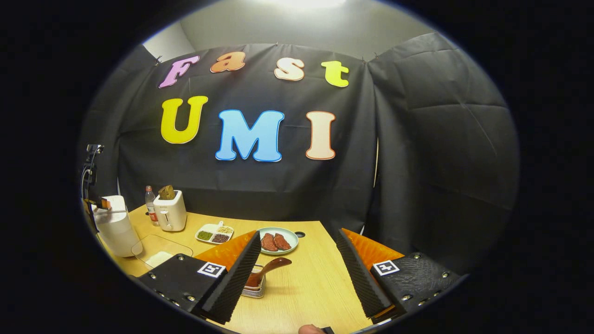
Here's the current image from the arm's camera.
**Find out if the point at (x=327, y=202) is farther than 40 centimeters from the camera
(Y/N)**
Y

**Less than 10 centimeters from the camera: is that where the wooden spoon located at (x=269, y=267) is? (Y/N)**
N

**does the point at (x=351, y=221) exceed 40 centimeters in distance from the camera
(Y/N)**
Y

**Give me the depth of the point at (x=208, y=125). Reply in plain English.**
I'd estimate 67.3 centimeters.

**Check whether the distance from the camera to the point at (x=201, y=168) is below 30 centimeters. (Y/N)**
N

